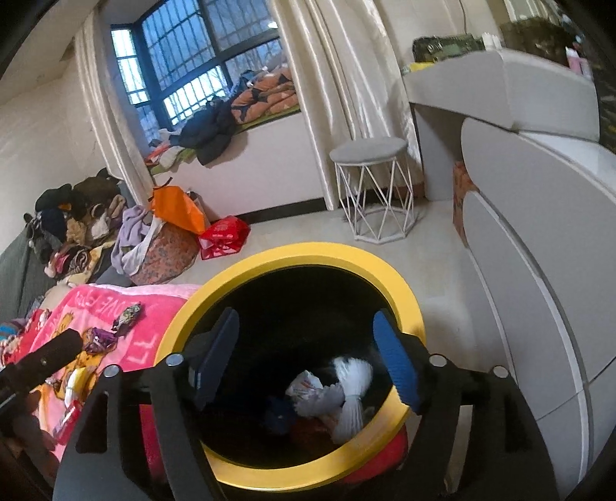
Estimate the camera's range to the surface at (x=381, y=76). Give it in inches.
33.5 in
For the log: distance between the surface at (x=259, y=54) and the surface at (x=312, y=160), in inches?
49.9 in
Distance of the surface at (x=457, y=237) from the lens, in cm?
94.3 cm
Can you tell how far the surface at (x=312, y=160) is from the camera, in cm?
130.7 cm
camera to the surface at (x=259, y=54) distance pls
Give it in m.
1.470 m
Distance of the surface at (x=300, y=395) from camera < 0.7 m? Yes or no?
yes
